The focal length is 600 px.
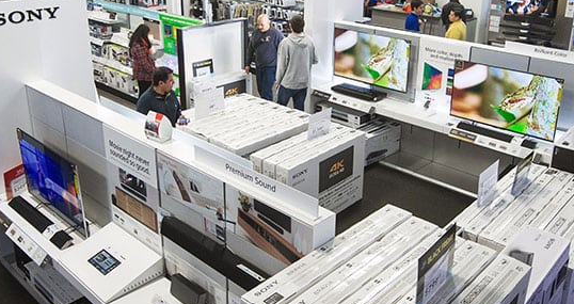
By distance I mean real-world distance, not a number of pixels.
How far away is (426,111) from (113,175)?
3.41m

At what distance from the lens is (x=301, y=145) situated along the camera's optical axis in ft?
15.6

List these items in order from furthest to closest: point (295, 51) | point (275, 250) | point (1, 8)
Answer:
1. point (295, 51)
2. point (1, 8)
3. point (275, 250)

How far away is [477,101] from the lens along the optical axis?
550 cm

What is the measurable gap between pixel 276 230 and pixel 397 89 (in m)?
3.88

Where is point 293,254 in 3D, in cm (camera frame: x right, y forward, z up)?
(3, 258, -43)

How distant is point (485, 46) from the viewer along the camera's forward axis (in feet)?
18.2

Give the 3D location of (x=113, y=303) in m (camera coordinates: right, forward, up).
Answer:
(-0.92, 3.15, -0.80)

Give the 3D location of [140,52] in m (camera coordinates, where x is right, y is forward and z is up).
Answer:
(-1.69, 6.83, 1.14)

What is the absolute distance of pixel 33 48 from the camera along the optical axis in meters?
4.32

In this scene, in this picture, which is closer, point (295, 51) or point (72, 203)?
point (72, 203)

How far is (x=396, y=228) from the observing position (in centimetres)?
276

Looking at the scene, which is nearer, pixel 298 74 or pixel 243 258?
pixel 243 258

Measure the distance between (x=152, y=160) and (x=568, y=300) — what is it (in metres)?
2.19

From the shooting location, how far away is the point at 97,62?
29.7ft

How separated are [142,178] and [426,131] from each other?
4.00 m

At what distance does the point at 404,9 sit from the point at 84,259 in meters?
7.46

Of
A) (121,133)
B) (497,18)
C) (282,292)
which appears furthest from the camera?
(497,18)

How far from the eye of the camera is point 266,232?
8.75ft

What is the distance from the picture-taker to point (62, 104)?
3854 millimetres

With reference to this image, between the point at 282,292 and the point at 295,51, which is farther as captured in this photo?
the point at 295,51

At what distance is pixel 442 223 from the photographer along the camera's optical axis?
220 inches

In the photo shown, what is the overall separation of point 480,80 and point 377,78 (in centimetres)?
120
